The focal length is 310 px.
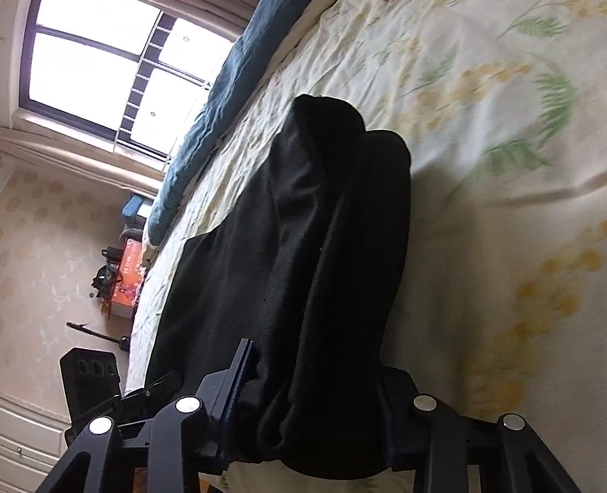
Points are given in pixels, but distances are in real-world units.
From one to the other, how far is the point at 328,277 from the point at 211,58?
181.4 cm

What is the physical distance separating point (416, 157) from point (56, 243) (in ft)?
8.65

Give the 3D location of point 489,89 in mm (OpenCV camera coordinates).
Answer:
(89, -77, 112)

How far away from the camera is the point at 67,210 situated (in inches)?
77.93

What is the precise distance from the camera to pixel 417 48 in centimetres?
17.6

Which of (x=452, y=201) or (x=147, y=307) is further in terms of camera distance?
(x=147, y=307)

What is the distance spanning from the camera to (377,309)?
3.71 inches

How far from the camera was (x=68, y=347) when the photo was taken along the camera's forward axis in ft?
5.35

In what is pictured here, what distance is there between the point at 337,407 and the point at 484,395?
49 mm

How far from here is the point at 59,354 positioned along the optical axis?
1.57m

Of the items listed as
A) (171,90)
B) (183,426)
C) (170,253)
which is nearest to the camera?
(183,426)

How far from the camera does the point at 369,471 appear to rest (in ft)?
0.26

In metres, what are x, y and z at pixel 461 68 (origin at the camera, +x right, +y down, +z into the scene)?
(0.087, -0.102, 0.133)

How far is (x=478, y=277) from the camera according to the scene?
9.6 cm

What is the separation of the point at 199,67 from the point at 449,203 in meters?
1.84

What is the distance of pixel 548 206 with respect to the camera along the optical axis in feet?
0.26

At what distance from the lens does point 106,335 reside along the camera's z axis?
6.076ft

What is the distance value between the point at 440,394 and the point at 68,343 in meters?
2.43

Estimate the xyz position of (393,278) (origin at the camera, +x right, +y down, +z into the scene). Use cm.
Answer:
(3.0, 1.1, 10.0)

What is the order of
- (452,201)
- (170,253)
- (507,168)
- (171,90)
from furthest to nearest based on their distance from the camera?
(171,90), (170,253), (452,201), (507,168)

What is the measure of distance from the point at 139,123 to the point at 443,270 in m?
2.20

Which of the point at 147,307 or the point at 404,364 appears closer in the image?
the point at 404,364

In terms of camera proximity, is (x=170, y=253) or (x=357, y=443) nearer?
(x=357, y=443)
